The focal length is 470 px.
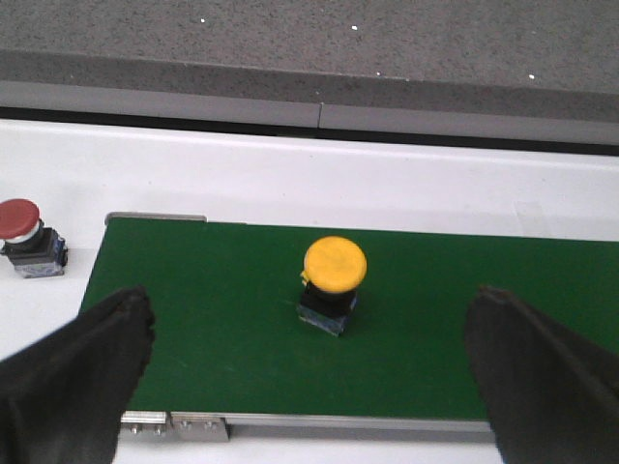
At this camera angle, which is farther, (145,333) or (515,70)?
(515,70)

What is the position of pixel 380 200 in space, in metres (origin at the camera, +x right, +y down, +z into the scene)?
(0.073, -0.010, 0.495)

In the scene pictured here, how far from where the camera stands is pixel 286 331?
13.15 inches

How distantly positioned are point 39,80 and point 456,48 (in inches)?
16.79

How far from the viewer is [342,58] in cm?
47.8

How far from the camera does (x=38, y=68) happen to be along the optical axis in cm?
46.5

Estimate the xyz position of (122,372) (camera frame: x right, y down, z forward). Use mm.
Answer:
(-35, 30, 88)

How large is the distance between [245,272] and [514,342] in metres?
0.287

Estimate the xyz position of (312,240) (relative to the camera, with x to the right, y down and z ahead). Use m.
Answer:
(0.002, 0.024, 0.379)

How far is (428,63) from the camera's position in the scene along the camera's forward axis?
483 mm

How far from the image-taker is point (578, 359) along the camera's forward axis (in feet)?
0.234

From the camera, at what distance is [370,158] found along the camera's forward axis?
0.529 metres

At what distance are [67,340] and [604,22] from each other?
0.654 metres

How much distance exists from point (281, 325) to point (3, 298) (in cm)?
24.9

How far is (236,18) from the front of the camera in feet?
1.649

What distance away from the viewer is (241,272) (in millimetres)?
359

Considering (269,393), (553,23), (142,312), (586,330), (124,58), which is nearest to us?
(142,312)

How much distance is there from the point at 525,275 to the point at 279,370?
205mm

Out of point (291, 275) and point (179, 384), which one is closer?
point (179, 384)

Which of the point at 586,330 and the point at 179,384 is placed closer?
the point at 179,384

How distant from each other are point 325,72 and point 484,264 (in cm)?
23.2

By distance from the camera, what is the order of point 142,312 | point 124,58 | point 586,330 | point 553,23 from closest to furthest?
point 142,312 → point 586,330 → point 124,58 → point 553,23

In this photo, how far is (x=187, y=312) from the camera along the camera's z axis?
0.338m
